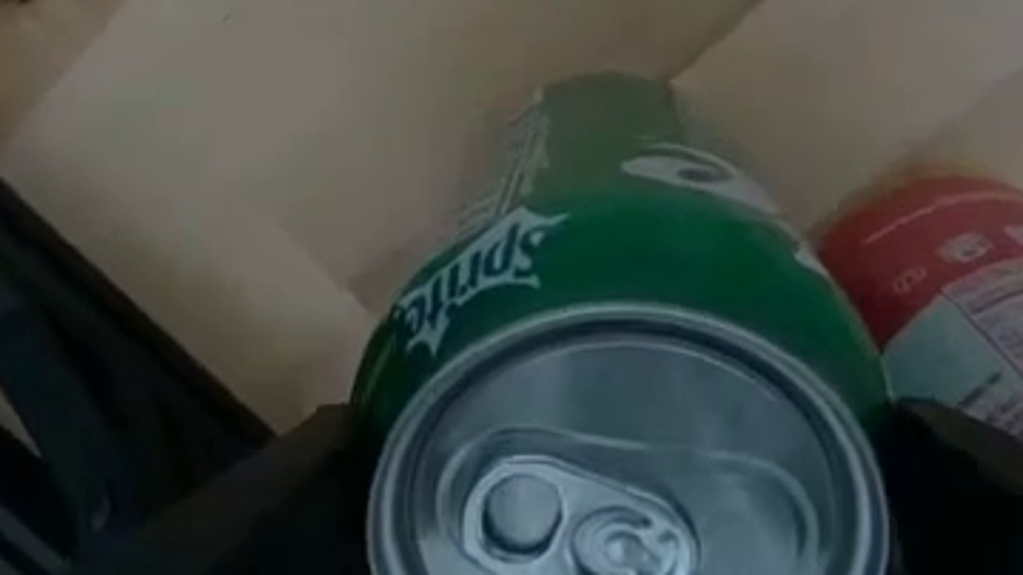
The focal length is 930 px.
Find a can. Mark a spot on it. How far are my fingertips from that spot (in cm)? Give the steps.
Where the fingertips would meet: pixel (614, 449), depth: about 11.0 cm
Can: pixel (619, 380), depth: about 9.1 cm
Ahead = object depth - fingertip depth = 9.1 - 11.0 = -1.9 cm
Right of the fingertips: about -0.1 cm
Down from the fingertips: about -1.0 cm
Total distance = sqrt(ahead^2 + right^2 + down^2) = sqrt((-1.9)^2 + (-0.1)^2 + (-1.0)^2) = 2.1 cm
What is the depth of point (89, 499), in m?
0.19
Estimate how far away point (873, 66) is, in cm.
19.8
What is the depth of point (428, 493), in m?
0.10
